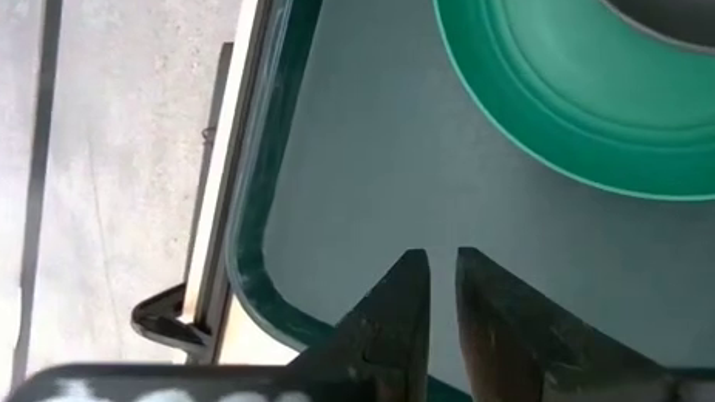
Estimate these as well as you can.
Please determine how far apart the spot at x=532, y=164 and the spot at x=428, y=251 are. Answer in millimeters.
92 mm.
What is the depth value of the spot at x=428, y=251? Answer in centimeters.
34.5 cm.
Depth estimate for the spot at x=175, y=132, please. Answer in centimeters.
150.7 cm.
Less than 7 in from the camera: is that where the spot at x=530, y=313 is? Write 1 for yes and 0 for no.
1
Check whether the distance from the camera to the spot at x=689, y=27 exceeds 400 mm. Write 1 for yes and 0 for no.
0
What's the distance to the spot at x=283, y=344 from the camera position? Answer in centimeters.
38.7 cm.
